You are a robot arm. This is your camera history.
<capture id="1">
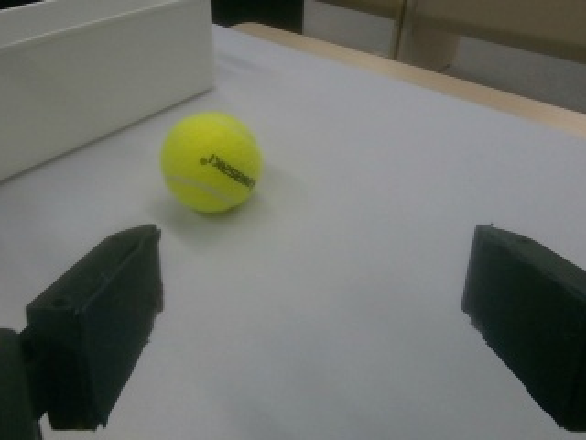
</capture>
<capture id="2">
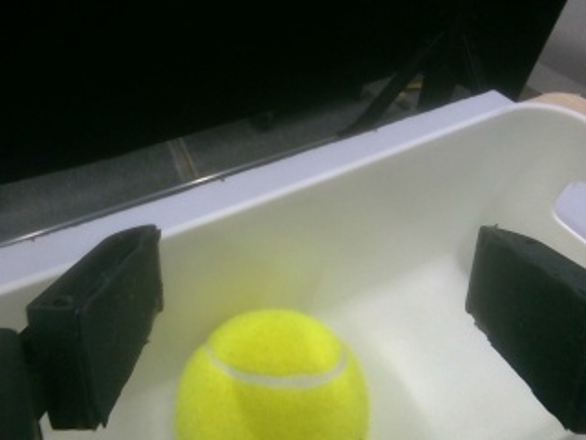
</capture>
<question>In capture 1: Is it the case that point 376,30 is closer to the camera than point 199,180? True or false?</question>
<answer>False</answer>
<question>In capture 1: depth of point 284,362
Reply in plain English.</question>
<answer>Around 20.2cm.</answer>
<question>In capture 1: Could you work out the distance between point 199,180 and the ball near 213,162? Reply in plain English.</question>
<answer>roughly 1.5cm</answer>
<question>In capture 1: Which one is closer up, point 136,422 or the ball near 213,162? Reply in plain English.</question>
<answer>point 136,422</answer>
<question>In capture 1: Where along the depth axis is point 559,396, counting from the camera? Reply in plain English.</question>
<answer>Roughly 7.4cm.</answer>
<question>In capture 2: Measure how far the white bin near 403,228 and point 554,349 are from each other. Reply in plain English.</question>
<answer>About 10.4cm apart.</answer>
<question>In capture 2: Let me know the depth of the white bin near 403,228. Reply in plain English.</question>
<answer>Somewhere near 17.7cm.</answer>
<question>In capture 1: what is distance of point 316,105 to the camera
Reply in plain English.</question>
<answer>40.0cm from the camera.</answer>
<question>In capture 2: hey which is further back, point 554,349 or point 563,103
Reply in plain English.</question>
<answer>Point 563,103 lies farther out.</answer>
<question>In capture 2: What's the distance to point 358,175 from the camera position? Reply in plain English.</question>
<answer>About 14.0cm from the camera.</answer>
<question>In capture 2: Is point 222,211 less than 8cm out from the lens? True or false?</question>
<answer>False</answer>
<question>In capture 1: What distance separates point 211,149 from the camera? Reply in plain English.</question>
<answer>Depth: 24.0cm.</answer>
